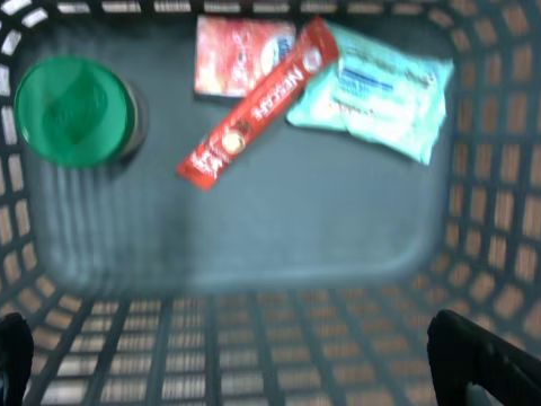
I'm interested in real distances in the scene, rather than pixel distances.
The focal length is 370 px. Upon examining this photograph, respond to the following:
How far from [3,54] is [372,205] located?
12.56 inches

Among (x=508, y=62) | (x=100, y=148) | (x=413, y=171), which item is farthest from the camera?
(x=413, y=171)

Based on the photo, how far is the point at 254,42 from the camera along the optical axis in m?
0.271

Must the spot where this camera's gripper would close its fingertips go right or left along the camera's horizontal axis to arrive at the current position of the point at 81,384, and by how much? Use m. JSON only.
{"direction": "left", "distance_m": 0.110}

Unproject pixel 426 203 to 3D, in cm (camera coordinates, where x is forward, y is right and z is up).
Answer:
(34.1, 13.9, -0.1)

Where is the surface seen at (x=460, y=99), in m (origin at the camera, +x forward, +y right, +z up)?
(0.309, 0.153, 0.084)

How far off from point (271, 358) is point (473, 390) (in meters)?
0.190

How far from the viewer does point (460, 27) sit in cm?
28.8

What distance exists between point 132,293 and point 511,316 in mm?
291

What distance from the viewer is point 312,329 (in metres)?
0.279

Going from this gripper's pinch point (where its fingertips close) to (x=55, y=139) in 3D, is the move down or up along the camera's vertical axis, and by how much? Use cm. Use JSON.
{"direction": "up", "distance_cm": 7.2}

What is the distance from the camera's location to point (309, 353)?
0.837 feet

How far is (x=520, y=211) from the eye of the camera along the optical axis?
0.874ft

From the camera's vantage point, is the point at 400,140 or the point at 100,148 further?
the point at 400,140

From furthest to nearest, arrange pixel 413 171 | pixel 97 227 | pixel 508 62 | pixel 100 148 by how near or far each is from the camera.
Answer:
pixel 413 171 > pixel 97 227 > pixel 508 62 > pixel 100 148

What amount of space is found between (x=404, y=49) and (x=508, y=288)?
0.197m

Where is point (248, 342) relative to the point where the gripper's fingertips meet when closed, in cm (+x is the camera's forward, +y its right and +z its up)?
(17.0, -0.7, -6.7)

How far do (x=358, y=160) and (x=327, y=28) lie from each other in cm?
11.1

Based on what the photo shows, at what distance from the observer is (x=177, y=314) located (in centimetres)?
29.2

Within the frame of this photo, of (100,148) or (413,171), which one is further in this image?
(413,171)

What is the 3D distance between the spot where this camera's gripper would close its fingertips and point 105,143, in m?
0.165

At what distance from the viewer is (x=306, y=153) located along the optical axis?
31.8cm

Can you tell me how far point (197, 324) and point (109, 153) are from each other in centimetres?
14.8

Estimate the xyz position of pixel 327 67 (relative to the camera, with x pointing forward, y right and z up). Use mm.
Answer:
(283, 43, 103)

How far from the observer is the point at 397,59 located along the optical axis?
0.297 metres

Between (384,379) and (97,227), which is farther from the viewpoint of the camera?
(97,227)

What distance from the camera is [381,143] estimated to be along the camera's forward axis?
0.327m
